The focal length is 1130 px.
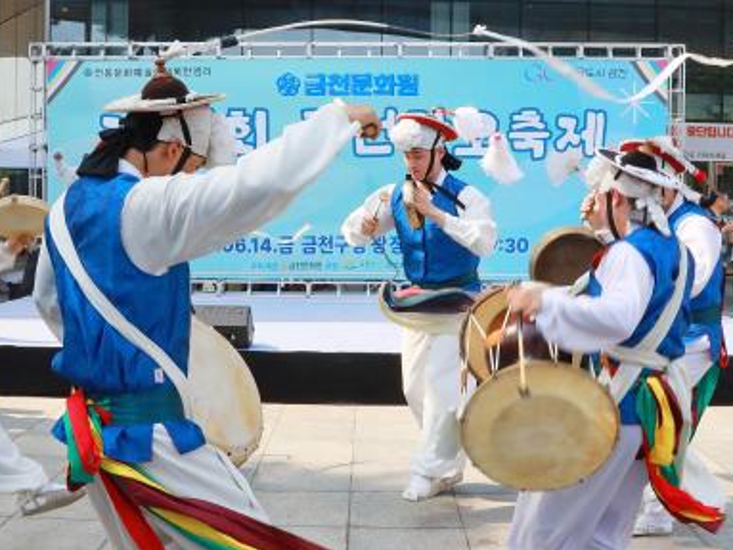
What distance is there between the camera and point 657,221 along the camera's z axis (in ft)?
11.9

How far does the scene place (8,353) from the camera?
25.7 feet

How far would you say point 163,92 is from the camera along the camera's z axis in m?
2.60

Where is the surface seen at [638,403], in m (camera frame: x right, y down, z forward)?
(0.90, 0.43, 3.79)

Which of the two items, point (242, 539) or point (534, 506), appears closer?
point (242, 539)

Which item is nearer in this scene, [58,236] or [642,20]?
[58,236]

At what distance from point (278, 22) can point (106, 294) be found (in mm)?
19903

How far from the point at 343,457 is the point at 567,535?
2.59 m

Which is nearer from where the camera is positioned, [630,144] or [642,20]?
[630,144]

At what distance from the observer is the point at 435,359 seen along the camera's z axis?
5.43m

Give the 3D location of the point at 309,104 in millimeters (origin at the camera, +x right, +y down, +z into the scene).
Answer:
(-568, -1682, 11144)

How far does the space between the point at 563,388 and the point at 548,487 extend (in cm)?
31

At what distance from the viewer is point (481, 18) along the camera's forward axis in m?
22.5

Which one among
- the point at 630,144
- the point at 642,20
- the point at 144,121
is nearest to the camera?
the point at 144,121

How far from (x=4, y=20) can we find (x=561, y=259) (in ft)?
80.2

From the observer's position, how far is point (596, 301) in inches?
133

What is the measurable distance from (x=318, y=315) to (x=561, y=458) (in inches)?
269

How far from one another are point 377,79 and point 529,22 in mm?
12290

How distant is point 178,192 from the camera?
2338mm

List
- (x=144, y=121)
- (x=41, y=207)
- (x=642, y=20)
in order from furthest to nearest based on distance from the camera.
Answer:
(x=642, y=20), (x=41, y=207), (x=144, y=121)

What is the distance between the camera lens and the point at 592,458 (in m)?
3.46

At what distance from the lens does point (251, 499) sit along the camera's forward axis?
263 centimetres

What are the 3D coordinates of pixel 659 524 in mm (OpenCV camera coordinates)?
(1270, 1082, 4953)
